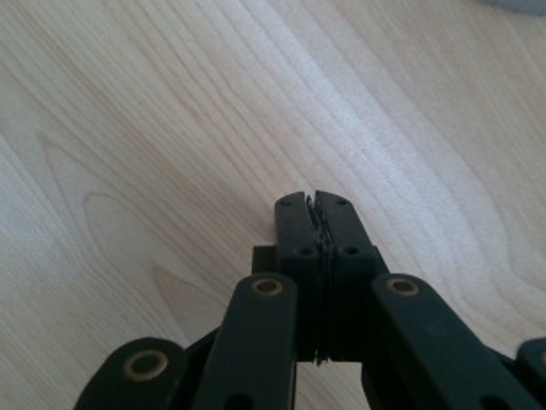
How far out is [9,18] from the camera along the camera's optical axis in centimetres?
16.0

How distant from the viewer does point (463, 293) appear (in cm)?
17.1

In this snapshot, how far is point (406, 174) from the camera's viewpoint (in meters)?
0.167

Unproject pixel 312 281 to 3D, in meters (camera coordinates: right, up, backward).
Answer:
(0.008, -0.016, -0.081)

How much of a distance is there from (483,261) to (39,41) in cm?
21.3

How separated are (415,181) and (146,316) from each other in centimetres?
13.2

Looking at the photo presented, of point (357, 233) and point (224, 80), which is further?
point (224, 80)

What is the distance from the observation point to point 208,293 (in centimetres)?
17.0

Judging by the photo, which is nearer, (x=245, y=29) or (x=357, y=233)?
(x=357, y=233)

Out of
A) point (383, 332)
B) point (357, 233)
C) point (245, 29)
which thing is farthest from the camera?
point (245, 29)

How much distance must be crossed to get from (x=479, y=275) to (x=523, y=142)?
0.062 meters

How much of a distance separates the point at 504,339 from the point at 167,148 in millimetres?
173

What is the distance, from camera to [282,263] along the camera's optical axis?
8.1 centimetres

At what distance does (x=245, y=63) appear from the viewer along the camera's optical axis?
162mm

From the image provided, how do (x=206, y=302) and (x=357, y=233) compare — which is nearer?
(x=357, y=233)

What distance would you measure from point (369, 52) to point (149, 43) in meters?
0.093

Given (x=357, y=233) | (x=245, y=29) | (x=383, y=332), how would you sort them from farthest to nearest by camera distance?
(x=245, y=29)
(x=357, y=233)
(x=383, y=332)

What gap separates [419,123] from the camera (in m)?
0.165

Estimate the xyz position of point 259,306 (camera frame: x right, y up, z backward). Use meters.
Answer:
(-0.002, -0.017, -0.067)

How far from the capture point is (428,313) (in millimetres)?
64

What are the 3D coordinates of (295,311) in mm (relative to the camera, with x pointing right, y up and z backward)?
(4, -18, -66)

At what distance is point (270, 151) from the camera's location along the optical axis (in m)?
0.165

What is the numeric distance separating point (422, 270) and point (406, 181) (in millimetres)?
40
